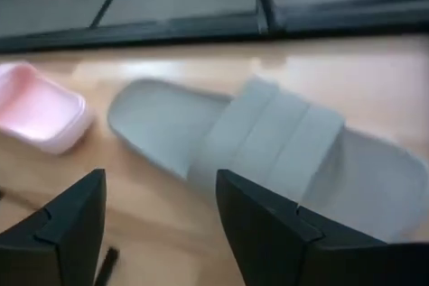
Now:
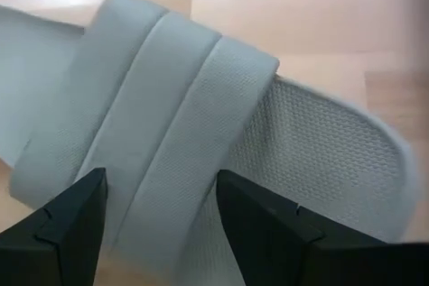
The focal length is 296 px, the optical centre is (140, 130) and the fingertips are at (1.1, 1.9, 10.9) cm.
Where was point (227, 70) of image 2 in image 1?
[316, 123]
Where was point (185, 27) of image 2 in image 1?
[291, 99]
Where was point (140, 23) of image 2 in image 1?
[266, 96]
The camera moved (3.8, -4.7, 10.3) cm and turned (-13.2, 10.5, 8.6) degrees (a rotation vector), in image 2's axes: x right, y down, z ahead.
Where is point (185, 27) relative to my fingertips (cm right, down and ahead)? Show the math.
Match in image 1: (291, 99)
Lens distortion: small, but the parallax is too slight for a reliable depth
Estimated depth ≈ 11.2 cm
Right of the camera = (x − centre x) × depth ÷ focal length = (185 − 140) × 11.2 ÷ 296 = 1.7 cm
Down from the camera = (y − centre y) × depth ÷ focal length = (27 − 130) × 11.2 ÷ 296 = -3.9 cm
Offset = (right, down, depth) − fingertips = (1.7, -3.9, 11.2) − (1.1, 1.9, 10.9) = (0.6, -5.8, 0.3) cm
Would closing now pinch that exact spot? no
